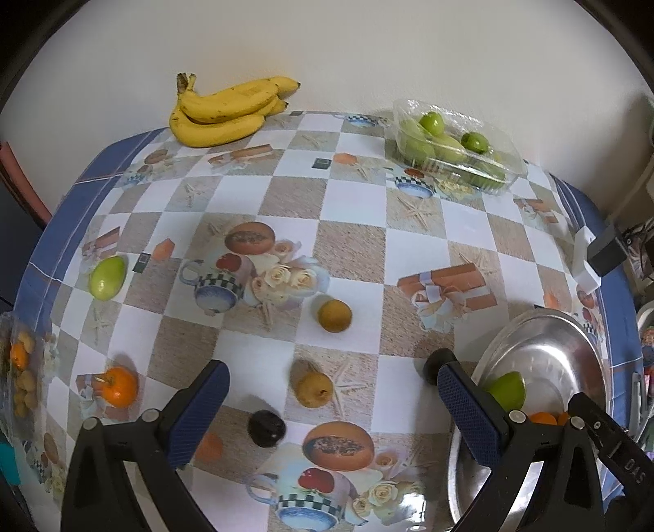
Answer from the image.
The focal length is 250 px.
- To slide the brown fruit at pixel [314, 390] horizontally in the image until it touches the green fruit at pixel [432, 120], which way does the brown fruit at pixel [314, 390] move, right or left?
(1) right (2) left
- 1
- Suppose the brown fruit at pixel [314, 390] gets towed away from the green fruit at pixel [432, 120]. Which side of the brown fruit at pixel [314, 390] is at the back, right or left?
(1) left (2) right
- 2
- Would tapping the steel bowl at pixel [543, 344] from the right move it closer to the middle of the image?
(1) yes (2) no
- 1
